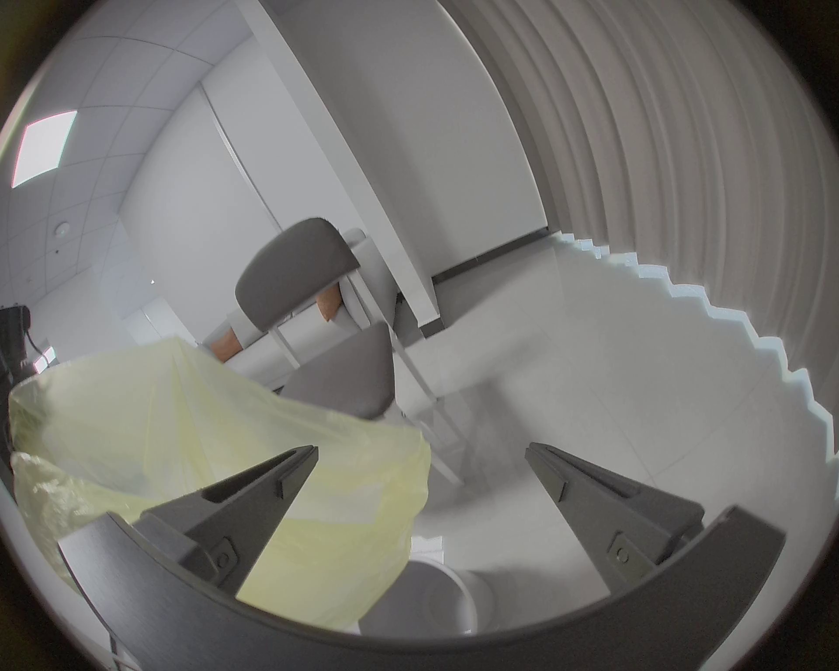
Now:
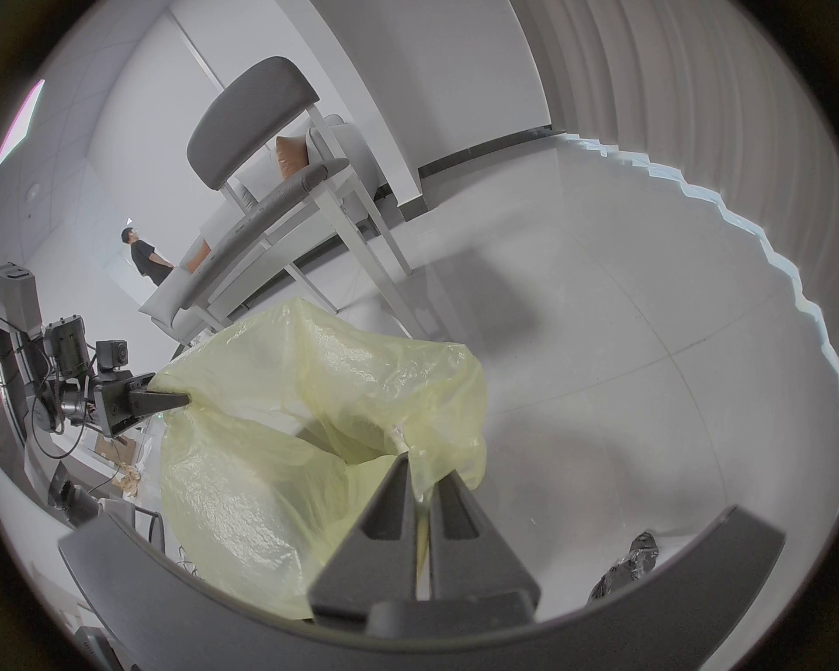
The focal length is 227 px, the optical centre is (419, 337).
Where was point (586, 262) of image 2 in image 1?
[586, 395]
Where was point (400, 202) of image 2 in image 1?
[420, 323]
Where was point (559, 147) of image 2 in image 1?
[557, 251]
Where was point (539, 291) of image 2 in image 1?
[547, 428]
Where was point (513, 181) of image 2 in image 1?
[519, 297]
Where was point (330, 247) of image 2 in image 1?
hidden
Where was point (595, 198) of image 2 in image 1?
[593, 316]
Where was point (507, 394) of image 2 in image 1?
[524, 521]
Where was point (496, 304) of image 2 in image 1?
[513, 441]
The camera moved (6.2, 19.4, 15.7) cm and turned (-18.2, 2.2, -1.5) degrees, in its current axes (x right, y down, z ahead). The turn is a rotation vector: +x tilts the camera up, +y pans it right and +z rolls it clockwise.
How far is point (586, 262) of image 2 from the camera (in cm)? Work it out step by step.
Match in image 1: (586, 395)
Lens distortion: too large to triangulate
Depth by eye ≈ 50.4 cm
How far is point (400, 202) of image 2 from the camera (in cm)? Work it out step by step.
Match in image 1: (420, 323)
Lens distortion: too large to triangulate
Depth by eye ≈ 104.5 cm
